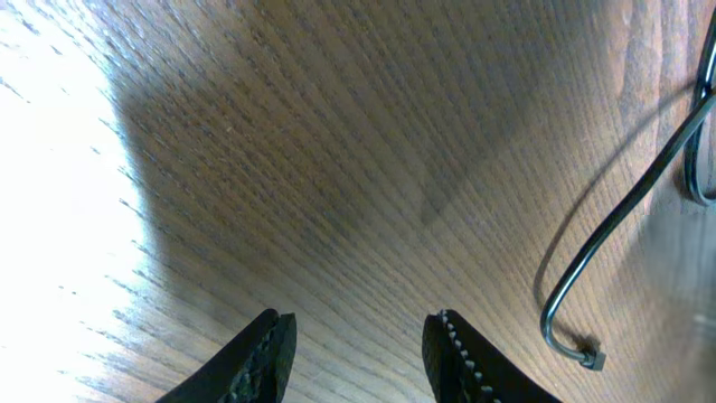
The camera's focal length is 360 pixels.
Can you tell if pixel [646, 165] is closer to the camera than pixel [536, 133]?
No
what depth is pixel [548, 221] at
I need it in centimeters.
14.2 cm
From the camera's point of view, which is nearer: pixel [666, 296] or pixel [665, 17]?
Pixel [665, 17]
